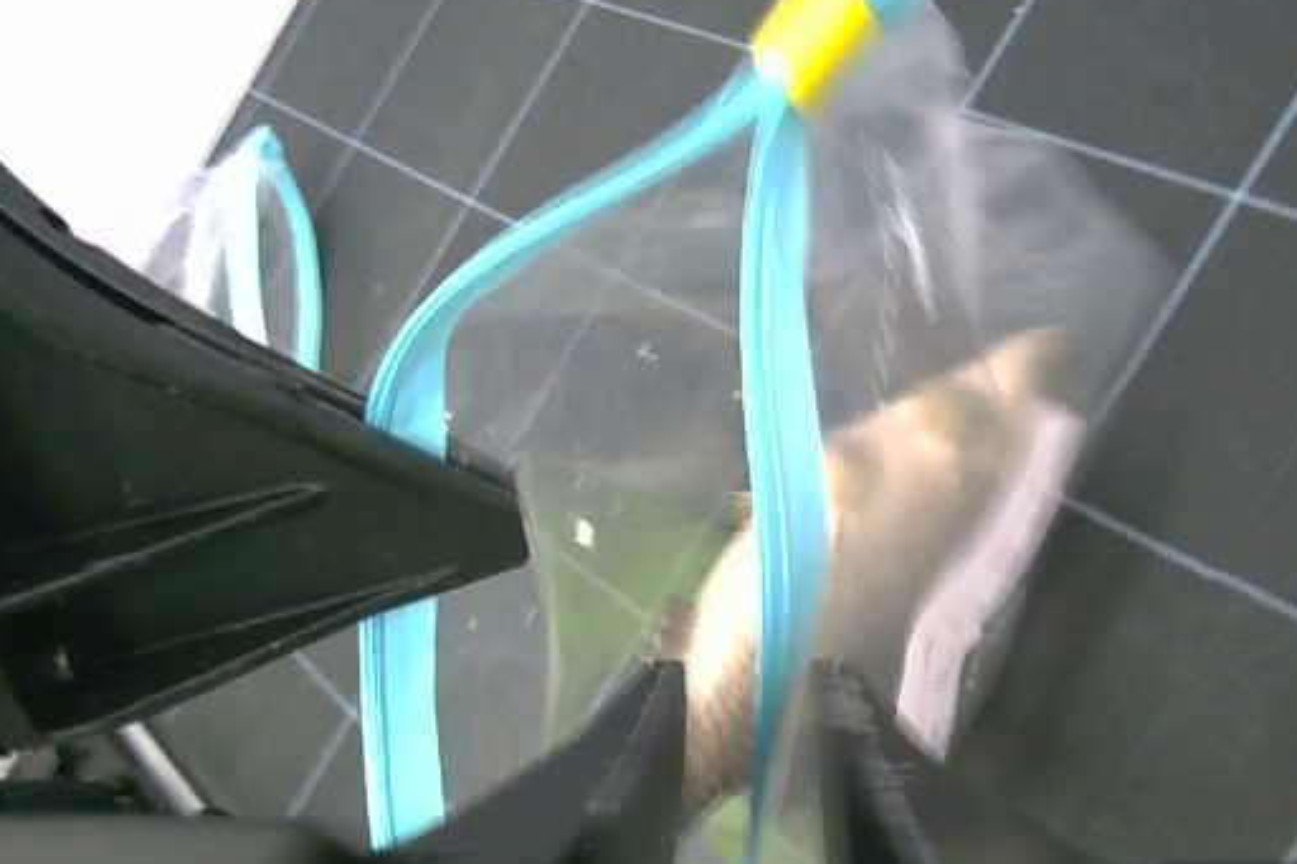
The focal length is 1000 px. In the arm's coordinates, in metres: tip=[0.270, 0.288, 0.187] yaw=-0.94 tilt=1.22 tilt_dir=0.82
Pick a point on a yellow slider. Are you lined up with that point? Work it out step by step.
Yellow slider: at (816, 34)
Spot straight below the gripper: (1011, 783)
Error right in the picture ≈ 0.023 m, ignoring height (the point only appears left of the landing spot because of the viewpoint)
Error up in the picture ≈ 0.094 m
Picture right, in the arm's axes = (cos(yaw), sin(yaw)) = (cos(-0.94), sin(-0.94)) = (0.590, -0.808)
Picture up, in the arm's axes = (-sin(yaw), cos(yaw)) = (0.808, 0.590)
Move = error right · picture right + error up · picture up = 0.023 · (0.590, -0.808) + 0.094 · (0.808, 0.590) = (0.090, 0.037) m
Target = tip + move = (0.270, 0.288) + (0.090, 0.037) = (0.360, 0.325) m
Length of the move = √(0.090² + 0.037²) = 0.097 m
Lined up (within 0.02 m)? 0.097 ≥ 0.02, so no
